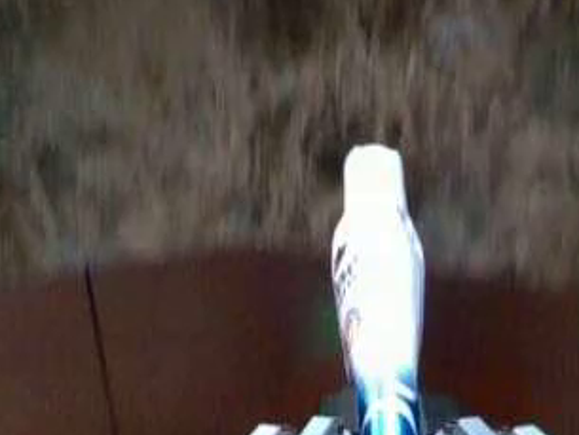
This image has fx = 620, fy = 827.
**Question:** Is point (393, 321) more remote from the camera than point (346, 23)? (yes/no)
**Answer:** no

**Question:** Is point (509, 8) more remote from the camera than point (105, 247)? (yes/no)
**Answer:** no

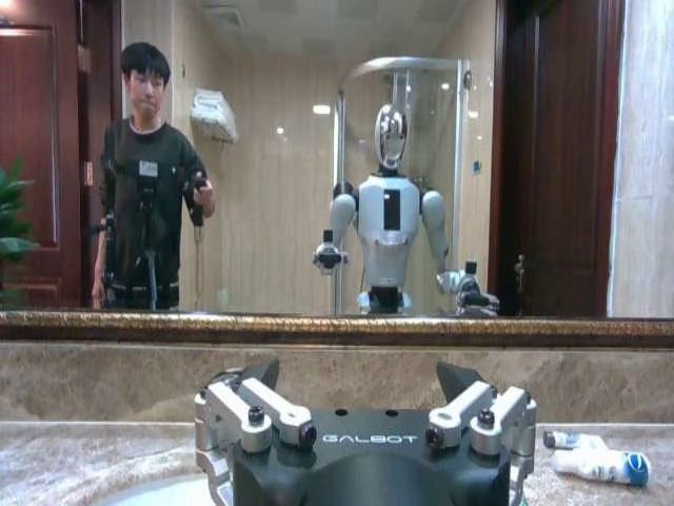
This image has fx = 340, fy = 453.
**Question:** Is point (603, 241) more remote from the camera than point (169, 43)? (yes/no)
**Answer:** no

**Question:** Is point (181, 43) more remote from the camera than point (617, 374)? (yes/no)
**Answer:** yes

